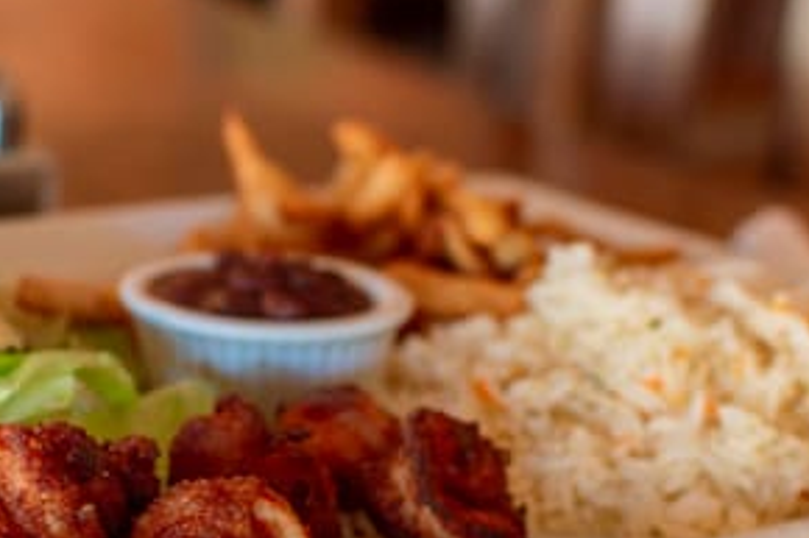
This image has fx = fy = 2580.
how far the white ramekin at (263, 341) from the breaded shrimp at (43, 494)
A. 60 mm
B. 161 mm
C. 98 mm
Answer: B
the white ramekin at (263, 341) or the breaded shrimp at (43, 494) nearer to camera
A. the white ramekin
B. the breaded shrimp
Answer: B
